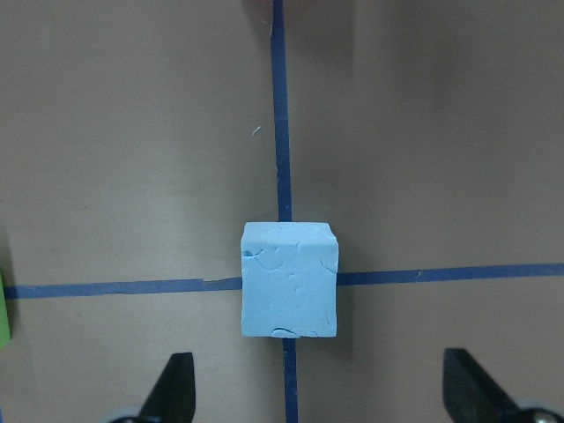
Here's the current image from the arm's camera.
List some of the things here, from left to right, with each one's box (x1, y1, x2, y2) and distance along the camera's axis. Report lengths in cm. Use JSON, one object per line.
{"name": "green block", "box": [0, 273, 11, 348], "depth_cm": 30.9}
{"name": "light blue foam block", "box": [241, 222, 338, 338], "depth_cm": 24.8}

